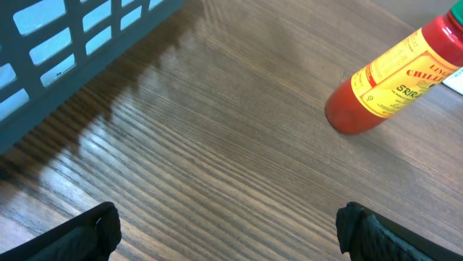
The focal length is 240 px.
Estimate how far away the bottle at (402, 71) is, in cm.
22.3
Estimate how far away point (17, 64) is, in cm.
11.8
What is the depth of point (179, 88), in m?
0.237
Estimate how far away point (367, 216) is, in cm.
8.0
